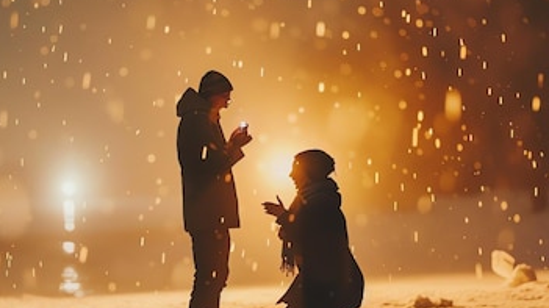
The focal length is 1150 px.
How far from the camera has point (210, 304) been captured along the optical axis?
29.0ft

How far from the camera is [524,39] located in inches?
1211

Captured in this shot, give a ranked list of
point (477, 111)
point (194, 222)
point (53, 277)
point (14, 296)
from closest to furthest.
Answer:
point (194, 222)
point (14, 296)
point (53, 277)
point (477, 111)

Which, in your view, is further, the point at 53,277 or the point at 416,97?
the point at 416,97

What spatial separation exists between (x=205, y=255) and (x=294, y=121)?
101 ft

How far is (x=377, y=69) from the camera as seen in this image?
37.2 meters

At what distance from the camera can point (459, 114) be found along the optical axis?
35.1m

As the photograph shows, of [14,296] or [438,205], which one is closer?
[14,296]

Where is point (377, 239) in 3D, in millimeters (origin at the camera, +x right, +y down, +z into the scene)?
(2457, 2050, 27329)

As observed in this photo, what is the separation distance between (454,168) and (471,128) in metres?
3.05

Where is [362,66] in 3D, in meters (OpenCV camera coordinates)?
(2.84, -2.84, 37.45)

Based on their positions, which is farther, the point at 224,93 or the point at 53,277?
the point at 53,277

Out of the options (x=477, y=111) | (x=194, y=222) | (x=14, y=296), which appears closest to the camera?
(x=194, y=222)

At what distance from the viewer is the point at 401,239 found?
2713 cm

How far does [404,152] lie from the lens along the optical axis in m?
38.8

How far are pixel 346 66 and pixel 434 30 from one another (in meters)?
4.38

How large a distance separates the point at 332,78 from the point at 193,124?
98.2 feet

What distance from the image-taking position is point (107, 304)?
1472cm

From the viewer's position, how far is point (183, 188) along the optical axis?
8.95 meters

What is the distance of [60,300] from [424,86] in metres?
22.3

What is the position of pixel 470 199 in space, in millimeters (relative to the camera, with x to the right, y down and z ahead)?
(6567, 1529, 38732)

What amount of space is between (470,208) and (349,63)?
620cm

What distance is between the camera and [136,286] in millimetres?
17777
